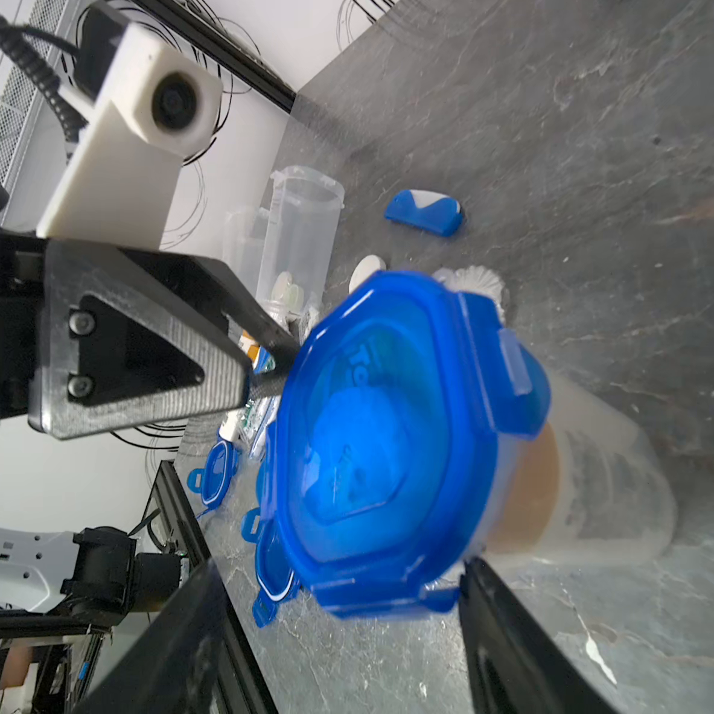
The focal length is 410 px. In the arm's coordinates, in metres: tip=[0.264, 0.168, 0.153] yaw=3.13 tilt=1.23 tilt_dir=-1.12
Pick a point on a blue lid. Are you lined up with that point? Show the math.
Blue lid: pixel (398, 403)
Going straight down, the gripper lands at: (353, 581)
Offset right in the image ≈ 0.019 m
Offset up in the image ≈ 0.036 m
Image right, in the arm's axes = (cos(yaw), sin(yaw)) = (cos(3.13), sin(3.13)) = (-1.000, 0.012)
Image up, in the arm's axes = (-sin(yaw), cos(yaw)) = (-0.012, -1.000)
Move = offset right · image right + offset up · image up = 0.019 · (-1.000, 0.012) + 0.036 · (-0.012, -1.000) = (-0.019, -0.036) m
New position = tip + move = (0.264, 0.168) + (-0.019, -0.036) = (0.245, 0.132) m
Length of the move = √((-0.019)² + (-0.036)²) = 0.041 m
Lined up (within 0.02 m)? 0.041 ≥ 0.02, so no
